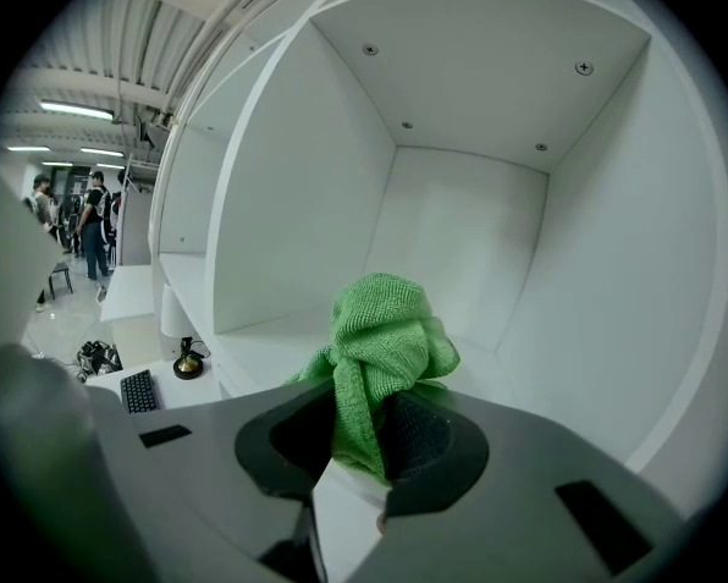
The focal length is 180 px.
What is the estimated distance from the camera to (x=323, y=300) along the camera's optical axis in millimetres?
246

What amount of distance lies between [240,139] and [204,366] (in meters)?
0.863

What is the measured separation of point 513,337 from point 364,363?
225 mm

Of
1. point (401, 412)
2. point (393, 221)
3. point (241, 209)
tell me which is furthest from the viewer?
point (393, 221)

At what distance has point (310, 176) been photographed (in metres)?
0.159

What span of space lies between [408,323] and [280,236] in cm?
13.5

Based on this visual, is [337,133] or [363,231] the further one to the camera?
[363,231]

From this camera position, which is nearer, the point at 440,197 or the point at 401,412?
the point at 401,412

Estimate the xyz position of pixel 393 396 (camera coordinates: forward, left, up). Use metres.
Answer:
(0.088, -0.015, -0.055)

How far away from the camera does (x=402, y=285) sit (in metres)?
0.095

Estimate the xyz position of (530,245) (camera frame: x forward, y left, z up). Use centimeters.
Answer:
(20.7, -24.1, 6.7)

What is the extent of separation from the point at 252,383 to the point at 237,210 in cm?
12.4

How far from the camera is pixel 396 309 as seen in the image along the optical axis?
9.2 cm

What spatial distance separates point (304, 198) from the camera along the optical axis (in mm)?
164

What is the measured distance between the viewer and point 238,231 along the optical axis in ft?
0.403

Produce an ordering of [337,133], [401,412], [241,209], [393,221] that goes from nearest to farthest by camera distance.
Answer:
[401,412] < [241,209] < [337,133] < [393,221]

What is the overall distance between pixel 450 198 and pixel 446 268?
10.9 cm

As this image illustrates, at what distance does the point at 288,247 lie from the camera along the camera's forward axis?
6.71 inches

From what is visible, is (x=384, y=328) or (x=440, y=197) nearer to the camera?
(x=384, y=328)

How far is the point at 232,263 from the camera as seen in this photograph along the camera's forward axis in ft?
0.419

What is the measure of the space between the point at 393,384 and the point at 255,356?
10.6 centimetres

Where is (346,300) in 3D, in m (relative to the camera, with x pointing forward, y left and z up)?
(0.099, 0.010, -0.005)

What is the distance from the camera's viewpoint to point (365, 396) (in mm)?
90
